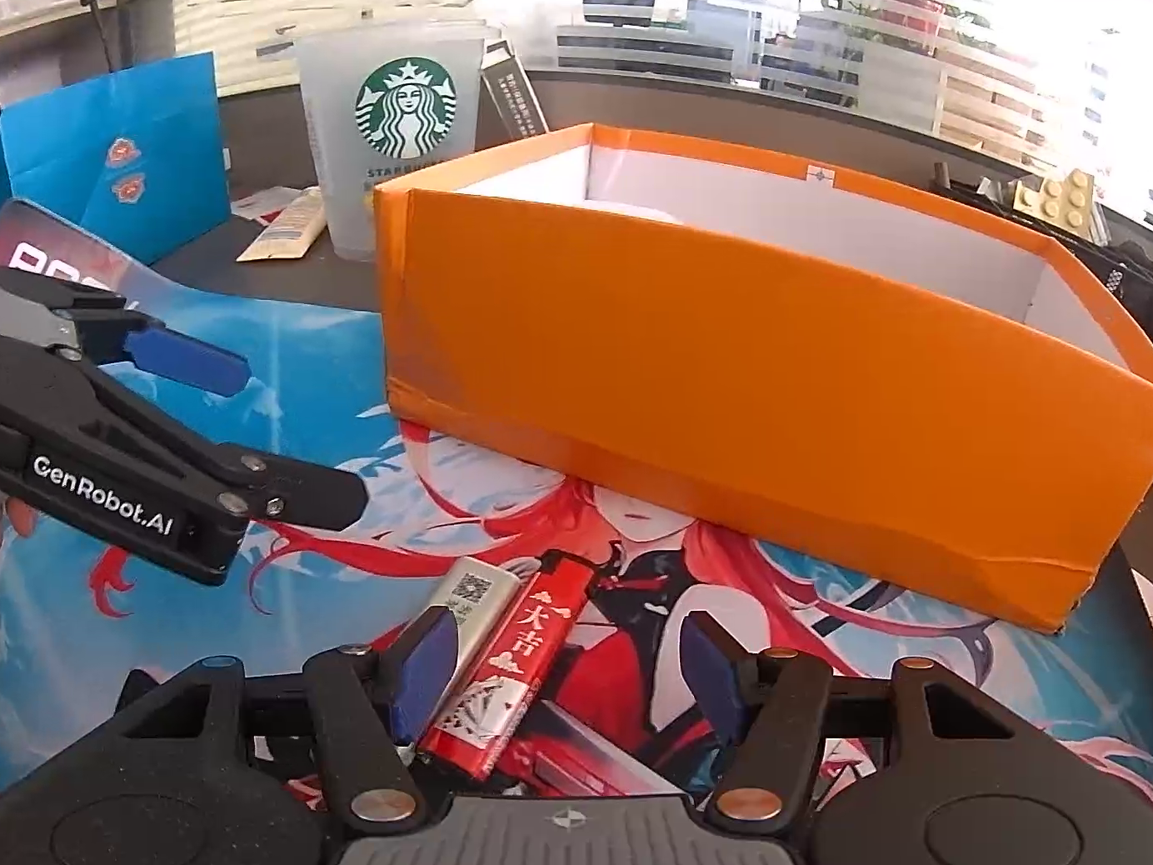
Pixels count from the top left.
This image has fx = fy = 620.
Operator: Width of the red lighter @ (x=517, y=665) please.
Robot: About 1.8 centimeters
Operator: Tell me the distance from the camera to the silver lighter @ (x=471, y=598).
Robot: About 17.1 centimeters
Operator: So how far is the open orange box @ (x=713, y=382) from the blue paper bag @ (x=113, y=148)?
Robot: About 53.8 centimeters
